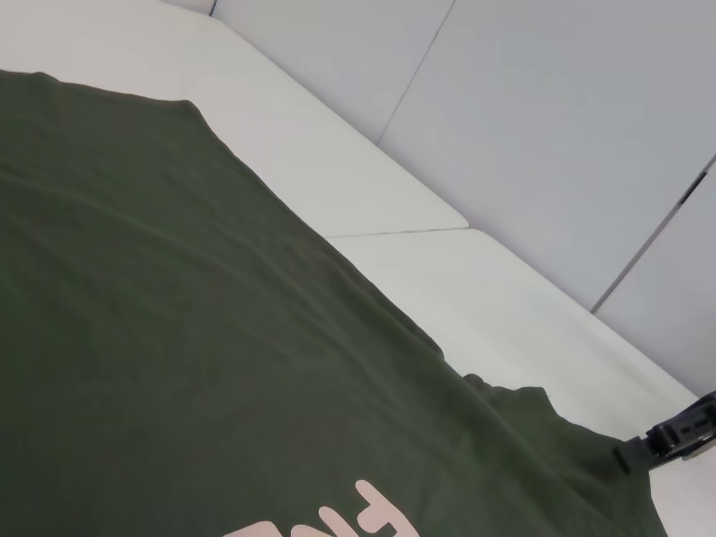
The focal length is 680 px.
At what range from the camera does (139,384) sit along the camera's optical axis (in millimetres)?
355

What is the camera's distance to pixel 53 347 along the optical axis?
34.6cm

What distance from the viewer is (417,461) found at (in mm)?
415

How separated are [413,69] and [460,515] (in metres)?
0.651

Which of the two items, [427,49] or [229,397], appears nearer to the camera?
[229,397]

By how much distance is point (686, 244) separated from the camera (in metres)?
0.734

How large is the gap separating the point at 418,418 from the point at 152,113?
392 millimetres

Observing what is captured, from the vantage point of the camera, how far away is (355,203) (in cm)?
73.0

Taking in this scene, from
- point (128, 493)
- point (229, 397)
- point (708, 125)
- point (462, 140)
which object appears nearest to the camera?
point (128, 493)

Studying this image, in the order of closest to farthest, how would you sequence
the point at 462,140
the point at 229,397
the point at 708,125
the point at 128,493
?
1. the point at 128,493
2. the point at 229,397
3. the point at 708,125
4. the point at 462,140

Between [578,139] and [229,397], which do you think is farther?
[578,139]

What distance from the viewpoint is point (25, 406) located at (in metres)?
0.309

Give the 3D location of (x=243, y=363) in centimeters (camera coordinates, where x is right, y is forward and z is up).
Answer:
(-6.4, 41.0, -5.4)

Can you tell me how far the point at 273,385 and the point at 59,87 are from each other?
1.166 feet

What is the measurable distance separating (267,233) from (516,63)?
42.5cm

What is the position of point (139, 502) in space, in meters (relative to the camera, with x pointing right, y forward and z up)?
(-0.091, 0.298, -0.100)

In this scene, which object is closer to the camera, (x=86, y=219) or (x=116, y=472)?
(x=116, y=472)

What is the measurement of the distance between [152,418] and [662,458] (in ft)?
1.173

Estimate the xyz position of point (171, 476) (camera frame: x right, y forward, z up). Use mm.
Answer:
(-82, 317, -94)

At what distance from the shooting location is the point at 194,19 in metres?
1.014

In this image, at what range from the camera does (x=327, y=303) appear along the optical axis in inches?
20.33

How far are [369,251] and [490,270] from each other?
0.602ft

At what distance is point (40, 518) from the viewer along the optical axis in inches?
10.61
